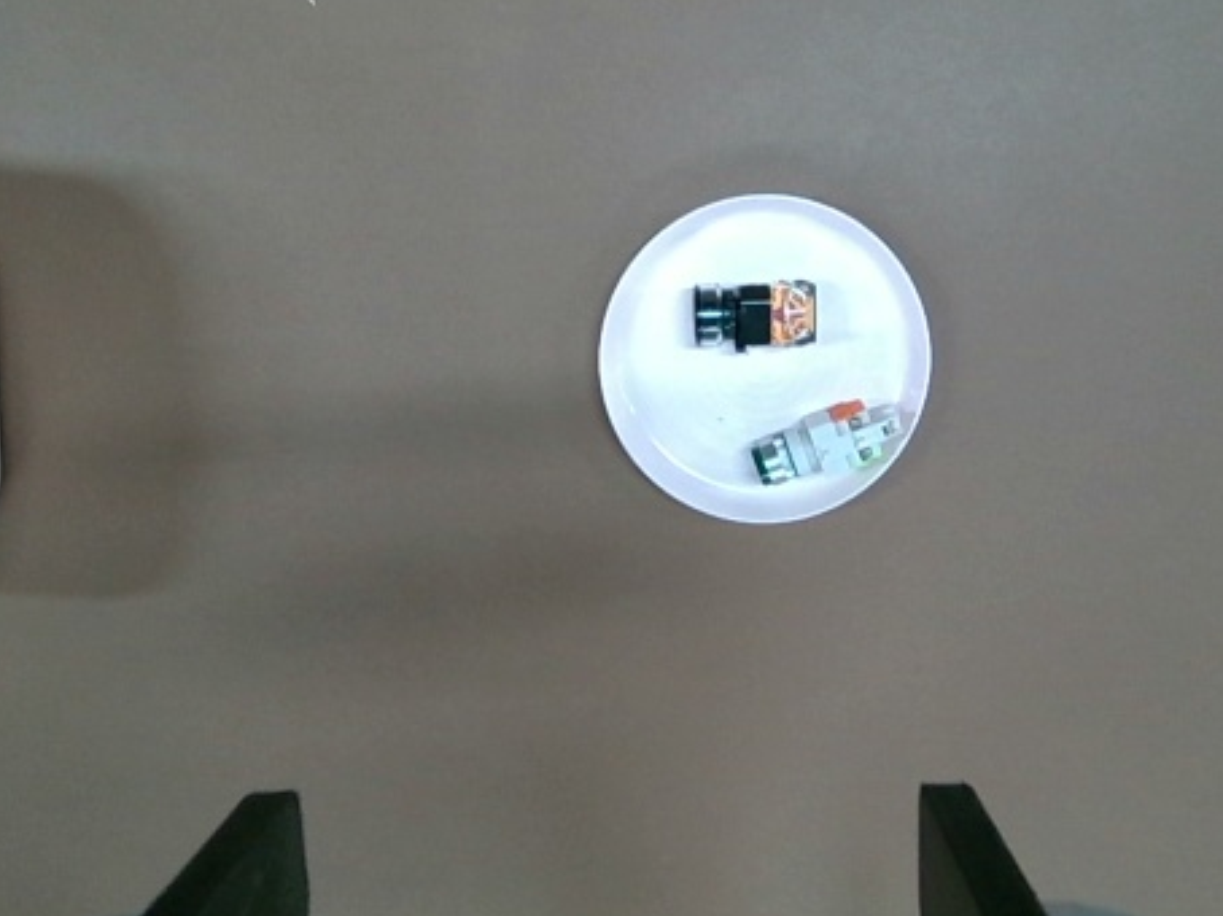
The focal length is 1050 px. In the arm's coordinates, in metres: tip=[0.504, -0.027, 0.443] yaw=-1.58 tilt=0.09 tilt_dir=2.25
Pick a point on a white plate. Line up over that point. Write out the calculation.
White plate: at (701, 424)
Where the gripper would land: (706, 398)
Error right in the image ≈ -0.003 m
Error up in the image ≈ -0.015 m
Image right, in the arm's axes = (cos(yaw), sin(yaw)) = (cos(-1.58), sin(-1.58)) = (-0.009, -1.000)
Image up, in the arm's axes = (-sin(yaw), cos(yaw)) = (1.000, -0.009)
Move = error right × image right + error up × image up = -0.003 × (-0.009, -1.000) + (-0.015) × (1.000, -0.009) = (-0.015, 0.003) m
New position = tip + move = (0.504, -0.027) + (-0.015, 0.003) = (0.489, -0.024) m
Distance to move = √((-0.015)² + 0.003²) = 0.015 m
Already lined up (within 0.02 m)? 0.015 < 0.02, so yes
